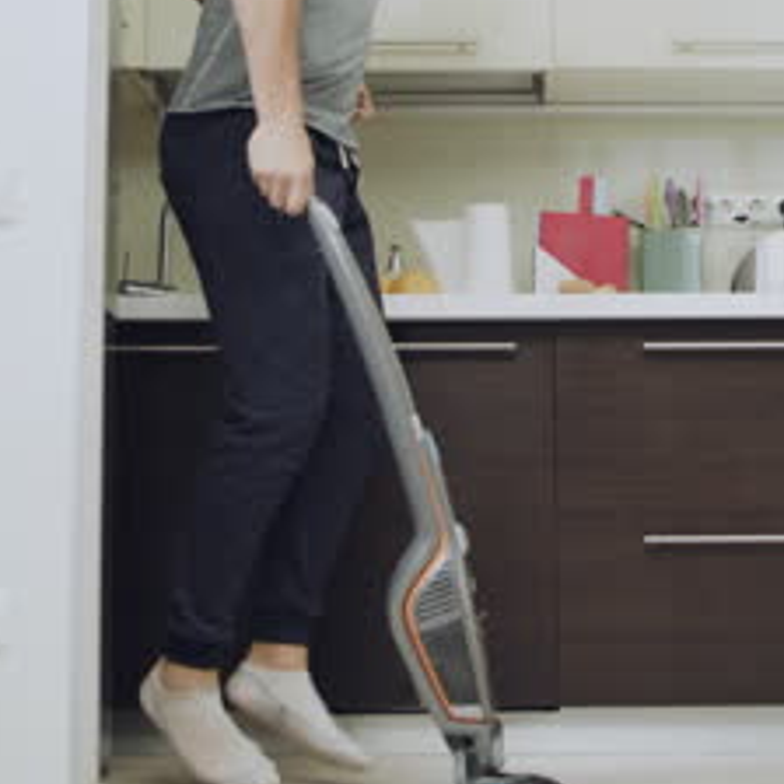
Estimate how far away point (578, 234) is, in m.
2.982
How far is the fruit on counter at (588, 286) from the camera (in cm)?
282.2
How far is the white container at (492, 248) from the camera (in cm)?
291.6
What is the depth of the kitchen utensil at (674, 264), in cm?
307.4
